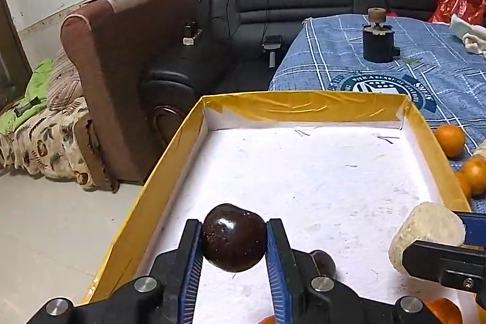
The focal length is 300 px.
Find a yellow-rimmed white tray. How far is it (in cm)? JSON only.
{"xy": [344, 168], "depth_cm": 25.4}
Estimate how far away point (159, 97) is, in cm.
129.1
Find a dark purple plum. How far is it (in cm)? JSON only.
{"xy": [234, 238], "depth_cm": 10.6}
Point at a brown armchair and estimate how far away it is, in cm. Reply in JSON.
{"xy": [118, 66], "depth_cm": 114.1}
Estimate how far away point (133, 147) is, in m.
1.321
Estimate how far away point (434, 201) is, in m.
0.191
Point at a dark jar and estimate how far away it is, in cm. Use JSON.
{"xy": [379, 42], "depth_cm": 43.1}
